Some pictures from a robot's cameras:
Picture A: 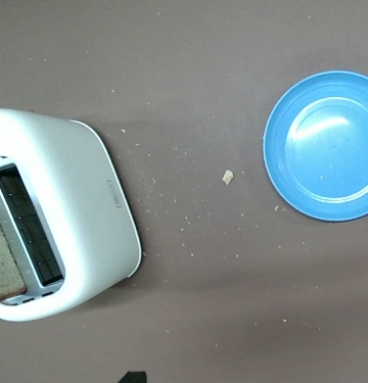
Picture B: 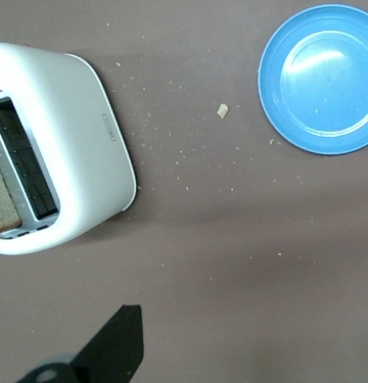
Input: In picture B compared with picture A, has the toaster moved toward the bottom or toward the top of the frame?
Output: toward the top
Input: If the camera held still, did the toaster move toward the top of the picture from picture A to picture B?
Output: yes
